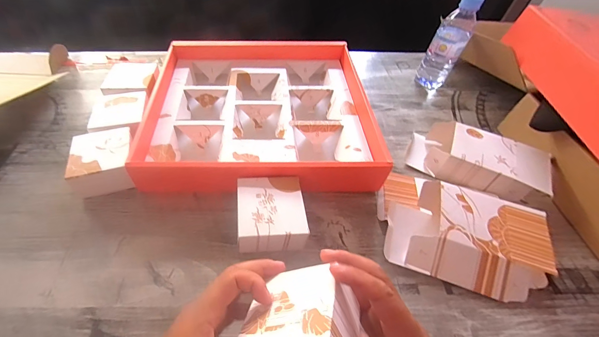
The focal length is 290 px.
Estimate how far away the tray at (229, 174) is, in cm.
54.1
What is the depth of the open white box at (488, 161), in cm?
46.1
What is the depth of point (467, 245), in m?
0.37
